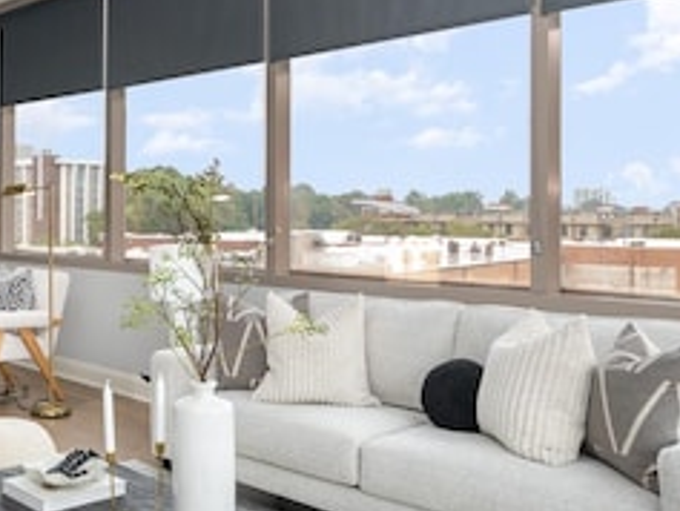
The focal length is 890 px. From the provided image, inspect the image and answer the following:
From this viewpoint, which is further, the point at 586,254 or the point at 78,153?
the point at 78,153

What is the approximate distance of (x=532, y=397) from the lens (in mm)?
3005

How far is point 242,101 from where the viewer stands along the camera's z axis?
17.1ft

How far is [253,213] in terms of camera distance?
5.07 m

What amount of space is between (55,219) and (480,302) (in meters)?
3.51

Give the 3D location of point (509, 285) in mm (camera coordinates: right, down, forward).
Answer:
(691, 130, 4163)

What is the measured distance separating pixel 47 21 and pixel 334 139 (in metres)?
2.86

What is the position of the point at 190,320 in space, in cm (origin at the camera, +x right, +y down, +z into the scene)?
(-42, 18, 245)

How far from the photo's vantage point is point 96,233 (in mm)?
6132

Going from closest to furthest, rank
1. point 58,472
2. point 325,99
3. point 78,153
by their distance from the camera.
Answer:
point 58,472, point 325,99, point 78,153

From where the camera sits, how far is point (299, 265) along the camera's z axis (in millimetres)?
4944

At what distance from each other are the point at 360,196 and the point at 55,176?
2.83 metres

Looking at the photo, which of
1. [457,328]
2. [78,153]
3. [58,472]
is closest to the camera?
[58,472]

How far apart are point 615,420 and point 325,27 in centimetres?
261

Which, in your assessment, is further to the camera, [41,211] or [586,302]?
[41,211]

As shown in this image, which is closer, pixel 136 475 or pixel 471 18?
pixel 136 475

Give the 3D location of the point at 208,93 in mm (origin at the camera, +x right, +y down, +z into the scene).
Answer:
(-824, -994, 5392)

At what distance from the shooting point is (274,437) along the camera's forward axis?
134 inches

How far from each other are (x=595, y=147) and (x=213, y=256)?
2.19 m

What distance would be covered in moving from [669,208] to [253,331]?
1673mm

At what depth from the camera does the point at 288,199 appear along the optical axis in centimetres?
499

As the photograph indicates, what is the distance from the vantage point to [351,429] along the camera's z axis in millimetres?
3247

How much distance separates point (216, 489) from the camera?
2.13 meters
